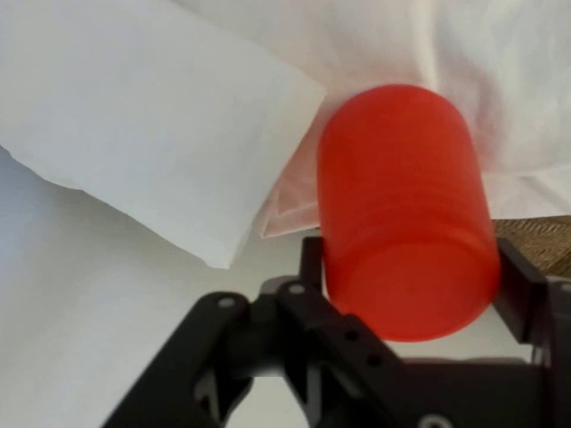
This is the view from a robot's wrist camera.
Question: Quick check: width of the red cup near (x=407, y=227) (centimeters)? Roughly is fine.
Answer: 6

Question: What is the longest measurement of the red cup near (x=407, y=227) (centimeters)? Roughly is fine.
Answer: 10

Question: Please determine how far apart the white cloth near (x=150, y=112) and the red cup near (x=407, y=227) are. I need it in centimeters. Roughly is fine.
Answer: 10

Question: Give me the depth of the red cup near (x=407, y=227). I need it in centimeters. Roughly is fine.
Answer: 14

